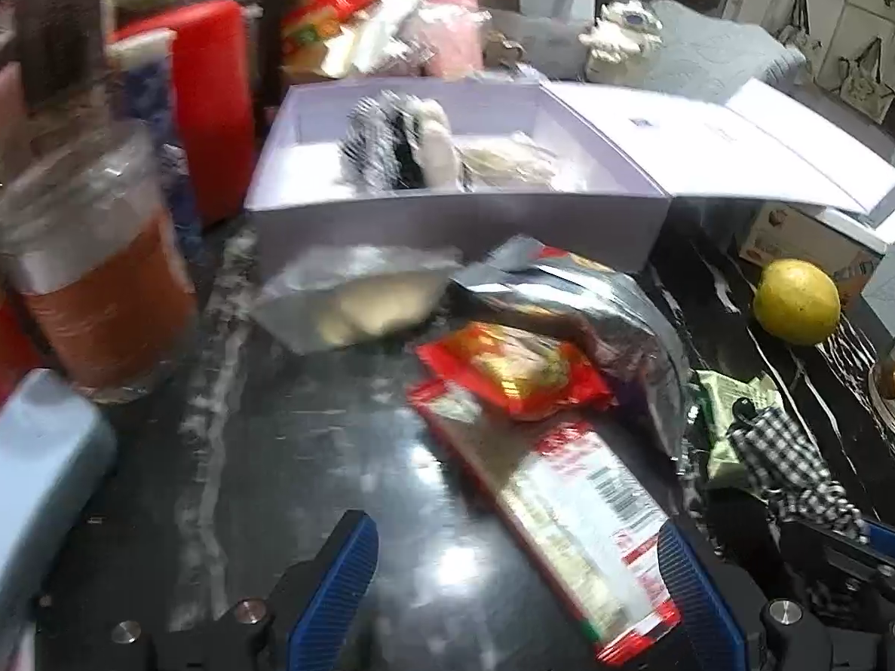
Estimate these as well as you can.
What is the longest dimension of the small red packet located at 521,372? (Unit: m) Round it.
I'd say 0.08 meters.

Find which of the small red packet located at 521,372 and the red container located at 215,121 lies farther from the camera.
The red container is further.

